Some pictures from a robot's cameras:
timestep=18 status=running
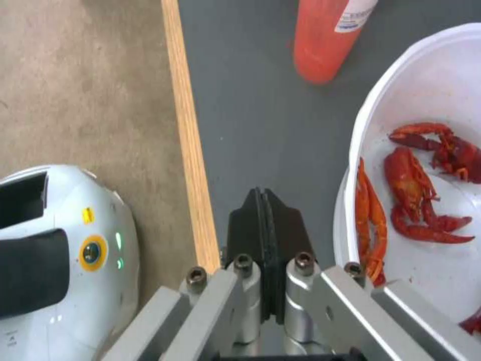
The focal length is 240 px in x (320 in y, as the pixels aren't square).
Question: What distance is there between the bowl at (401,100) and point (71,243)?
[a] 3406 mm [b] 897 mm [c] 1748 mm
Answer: b

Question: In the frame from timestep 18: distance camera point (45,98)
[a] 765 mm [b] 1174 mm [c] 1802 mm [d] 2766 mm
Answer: b

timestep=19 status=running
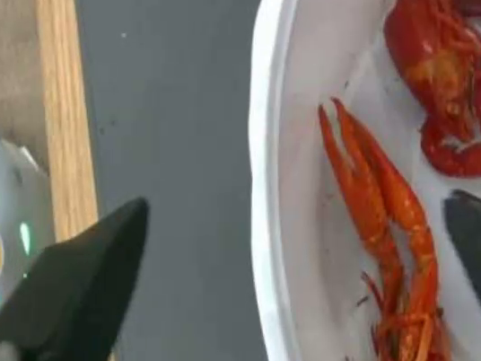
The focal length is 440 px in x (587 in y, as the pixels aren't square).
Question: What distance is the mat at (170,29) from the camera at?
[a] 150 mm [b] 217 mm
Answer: b

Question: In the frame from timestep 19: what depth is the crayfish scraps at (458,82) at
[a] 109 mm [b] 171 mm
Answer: b

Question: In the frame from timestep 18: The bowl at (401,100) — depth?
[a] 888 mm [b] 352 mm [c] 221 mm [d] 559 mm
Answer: c

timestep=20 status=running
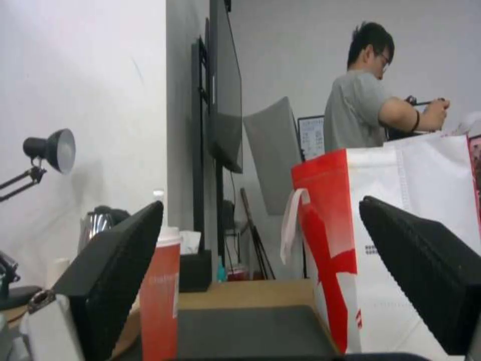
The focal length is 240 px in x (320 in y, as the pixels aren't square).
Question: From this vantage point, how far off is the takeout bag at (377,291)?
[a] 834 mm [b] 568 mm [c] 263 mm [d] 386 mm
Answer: d

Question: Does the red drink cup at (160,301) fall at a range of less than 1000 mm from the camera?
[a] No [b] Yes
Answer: b

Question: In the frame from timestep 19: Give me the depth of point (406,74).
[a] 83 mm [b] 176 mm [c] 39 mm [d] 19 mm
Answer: b

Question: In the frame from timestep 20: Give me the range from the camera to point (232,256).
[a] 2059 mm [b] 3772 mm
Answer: a

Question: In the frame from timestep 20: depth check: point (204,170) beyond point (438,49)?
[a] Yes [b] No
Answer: b

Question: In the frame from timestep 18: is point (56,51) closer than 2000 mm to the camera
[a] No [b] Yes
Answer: b

